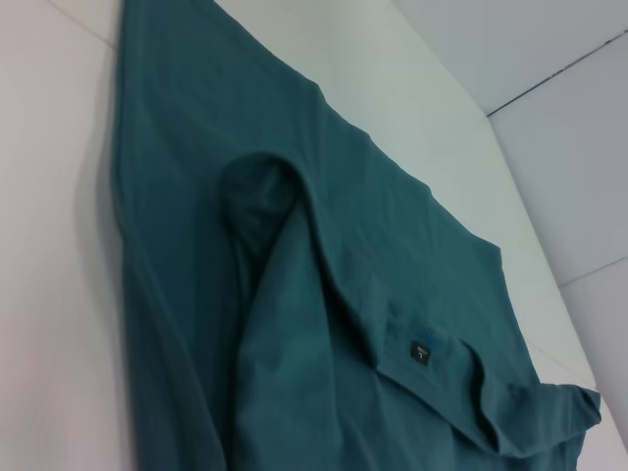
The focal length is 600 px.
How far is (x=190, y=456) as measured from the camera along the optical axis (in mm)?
223

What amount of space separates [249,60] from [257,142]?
8.4cm

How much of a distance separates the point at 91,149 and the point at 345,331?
167mm

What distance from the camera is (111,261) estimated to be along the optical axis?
252 mm

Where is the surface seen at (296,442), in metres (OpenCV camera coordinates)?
(-0.005, 0.089, 0.265)

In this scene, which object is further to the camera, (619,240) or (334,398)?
(619,240)

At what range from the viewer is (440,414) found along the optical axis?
0.40 metres

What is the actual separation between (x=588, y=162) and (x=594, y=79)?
0.16m

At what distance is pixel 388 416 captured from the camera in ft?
1.09

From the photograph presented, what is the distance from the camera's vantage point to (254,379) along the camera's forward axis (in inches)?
10.38

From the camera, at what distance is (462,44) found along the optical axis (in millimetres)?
1048

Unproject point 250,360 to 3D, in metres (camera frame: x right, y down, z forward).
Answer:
(-0.025, 0.054, 0.266)

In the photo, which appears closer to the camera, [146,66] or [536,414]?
[146,66]

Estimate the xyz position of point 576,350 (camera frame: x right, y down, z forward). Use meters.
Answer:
(0.385, 0.159, 0.864)

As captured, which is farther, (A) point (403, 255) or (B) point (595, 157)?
(B) point (595, 157)

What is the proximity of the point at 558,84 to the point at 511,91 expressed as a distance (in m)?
0.08

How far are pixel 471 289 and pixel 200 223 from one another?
1.230 ft

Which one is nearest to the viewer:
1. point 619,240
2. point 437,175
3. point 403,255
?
point 403,255

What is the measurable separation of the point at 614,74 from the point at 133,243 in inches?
41.05

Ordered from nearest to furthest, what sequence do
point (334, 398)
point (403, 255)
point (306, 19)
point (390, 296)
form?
point (334, 398) < point (390, 296) < point (403, 255) < point (306, 19)

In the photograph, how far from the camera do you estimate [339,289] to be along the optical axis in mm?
327

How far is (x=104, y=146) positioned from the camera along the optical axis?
282 millimetres

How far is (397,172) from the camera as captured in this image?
0.59 meters
